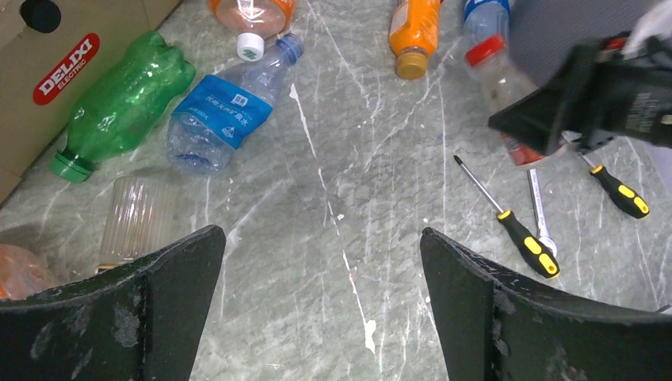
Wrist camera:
1. In this picture, how far from the camera is pixel [600, 36] (mm)? Just the number.
446
2. For pixel [380, 289] and pixel [498, 359], how much farther from the camera is the first (mm)? Just the number.
310
3. how far is pixel [188, 295] from pixel [380, 289] in real life
[mm] Just the number.
302
4. Please tell me the depth of pixel [298, 332] as seen from the camera. [mm] Just the number.
351
